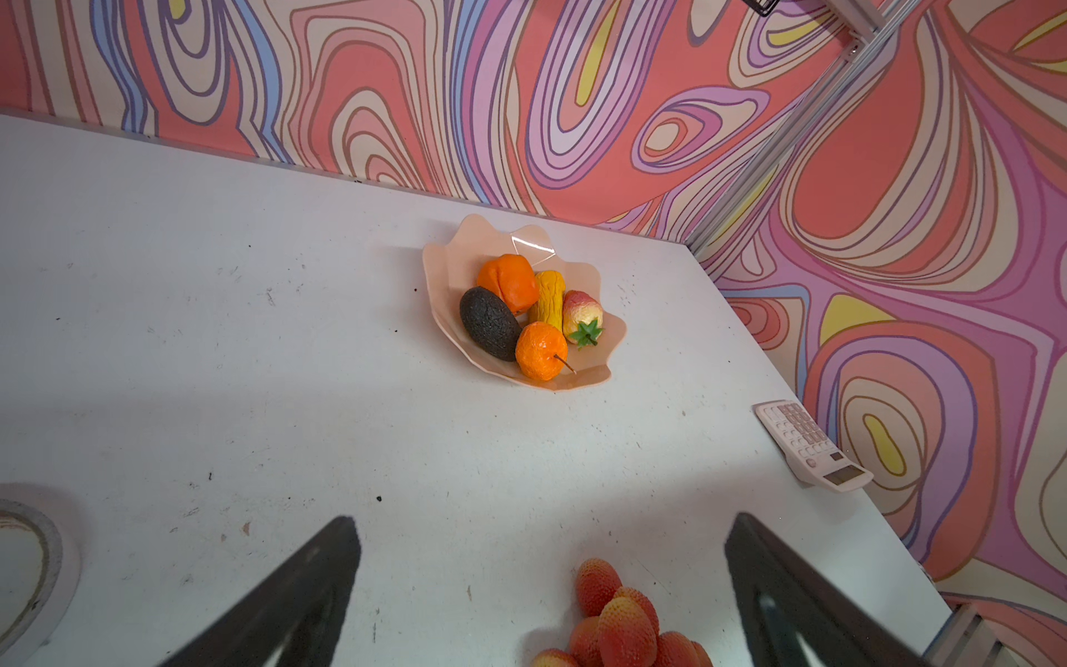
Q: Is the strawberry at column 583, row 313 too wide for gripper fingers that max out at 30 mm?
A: Yes.
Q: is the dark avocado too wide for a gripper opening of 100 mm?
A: No.
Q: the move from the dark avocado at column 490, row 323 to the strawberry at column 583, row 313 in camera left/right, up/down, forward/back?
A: Right: 103 mm, up: 11 mm and forward: 51 mm.
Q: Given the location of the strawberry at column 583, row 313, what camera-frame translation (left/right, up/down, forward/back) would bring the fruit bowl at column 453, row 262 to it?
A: Right: 155 mm, down: 58 mm and back: 8 mm.
